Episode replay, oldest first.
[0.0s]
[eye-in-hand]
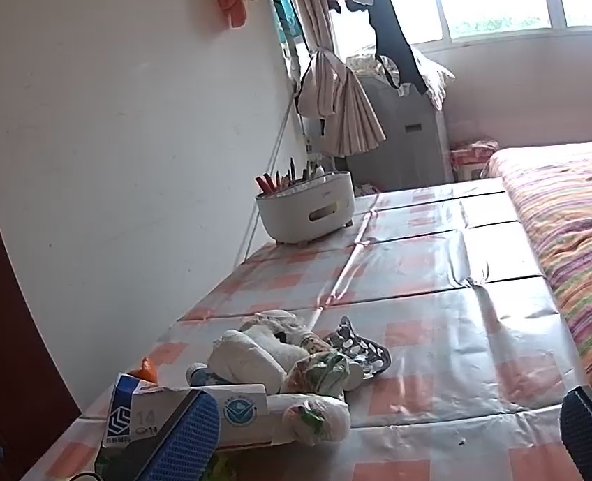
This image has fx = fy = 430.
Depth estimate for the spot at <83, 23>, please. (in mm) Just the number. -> 782
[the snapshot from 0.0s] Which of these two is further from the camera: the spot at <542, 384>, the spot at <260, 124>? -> spot at <260, 124>
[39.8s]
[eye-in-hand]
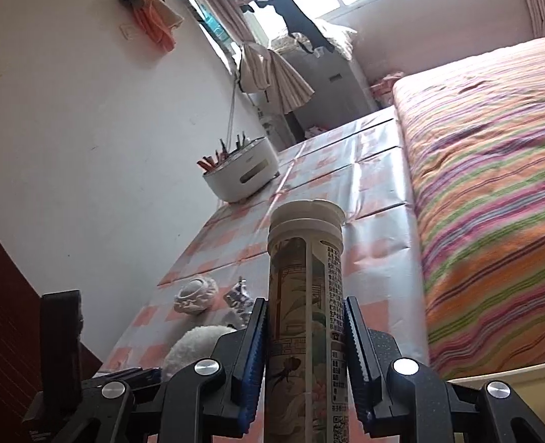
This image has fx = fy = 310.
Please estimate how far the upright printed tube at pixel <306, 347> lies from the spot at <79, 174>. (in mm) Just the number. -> 925
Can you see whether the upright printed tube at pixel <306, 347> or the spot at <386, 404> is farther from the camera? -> upright printed tube at pixel <306, 347>
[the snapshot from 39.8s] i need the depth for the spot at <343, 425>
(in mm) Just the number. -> 84
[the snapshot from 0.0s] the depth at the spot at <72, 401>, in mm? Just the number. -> 507
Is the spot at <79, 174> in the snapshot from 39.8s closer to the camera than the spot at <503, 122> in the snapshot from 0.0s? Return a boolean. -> true
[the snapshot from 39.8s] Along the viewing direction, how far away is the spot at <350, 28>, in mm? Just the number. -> 2153
